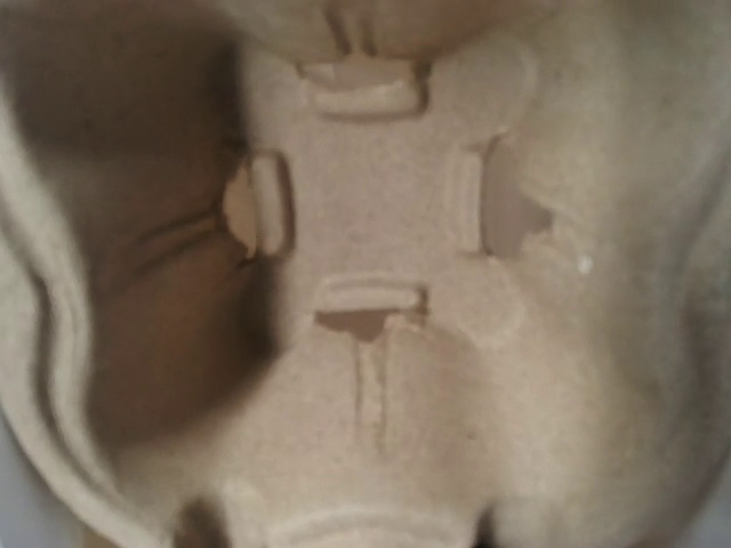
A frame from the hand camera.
From the camera, the tan pulp cup tray at (377, 228) is more distant than the point at (589, 25) by 3 centimetres.
From the camera, the point at (467, 325) is more distant than the point at (653, 323) by 3 centimetres.
From the camera, the point at (332, 58) is more distant than the point at (708, 166) by 3 centimetres.
From the camera, the point at (239, 235) is more distant than the point at (665, 127) by 4 centimetres.
Going straight from the point at (653, 323) to the tan pulp cup tray at (377, 228) covers 5 centimetres.
